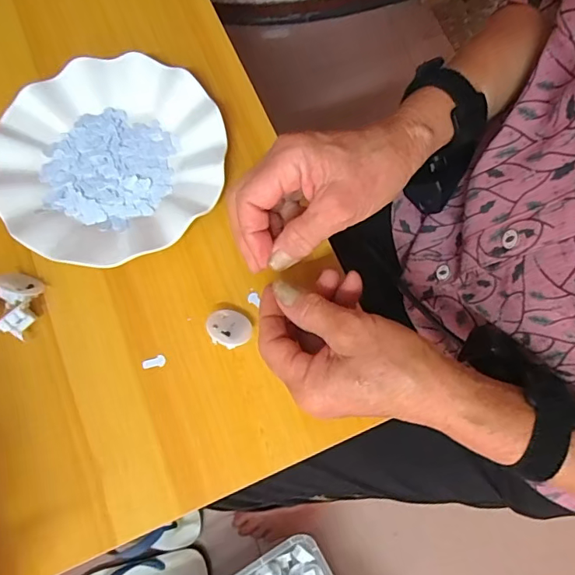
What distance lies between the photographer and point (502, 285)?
0.331m

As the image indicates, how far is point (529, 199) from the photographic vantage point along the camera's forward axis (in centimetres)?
30.1

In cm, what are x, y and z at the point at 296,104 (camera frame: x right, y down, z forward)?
(2.1, -39.4, 101.4)

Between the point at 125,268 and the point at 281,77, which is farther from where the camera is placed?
the point at 281,77

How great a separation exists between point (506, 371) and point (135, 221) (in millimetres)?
294

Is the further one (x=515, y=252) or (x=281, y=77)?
(x=281, y=77)

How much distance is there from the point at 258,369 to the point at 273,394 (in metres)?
0.021

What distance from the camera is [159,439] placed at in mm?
348

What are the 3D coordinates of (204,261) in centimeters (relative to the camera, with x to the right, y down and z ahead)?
(-6.5, -2.1, 37.5)

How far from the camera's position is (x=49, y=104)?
0.405 m

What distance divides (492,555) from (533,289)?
67.6 centimetres

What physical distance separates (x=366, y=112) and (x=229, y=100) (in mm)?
648

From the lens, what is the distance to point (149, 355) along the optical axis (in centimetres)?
36.0

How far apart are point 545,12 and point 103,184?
36.0 centimetres

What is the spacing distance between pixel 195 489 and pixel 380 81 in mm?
943

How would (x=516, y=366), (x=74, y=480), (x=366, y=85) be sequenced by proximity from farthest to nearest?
(x=366, y=85) > (x=74, y=480) > (x=516, y=366)

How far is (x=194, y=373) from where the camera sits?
0.358m

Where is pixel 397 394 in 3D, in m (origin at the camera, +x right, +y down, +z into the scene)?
(0.060, 0.059, 0.264)

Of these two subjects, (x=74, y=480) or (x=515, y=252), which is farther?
(x=74, y=480)

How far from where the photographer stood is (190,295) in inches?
14.55

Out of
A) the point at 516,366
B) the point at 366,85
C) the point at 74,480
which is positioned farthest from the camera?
the point at 366,85

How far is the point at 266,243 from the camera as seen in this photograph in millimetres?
307

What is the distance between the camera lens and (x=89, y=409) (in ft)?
1.167
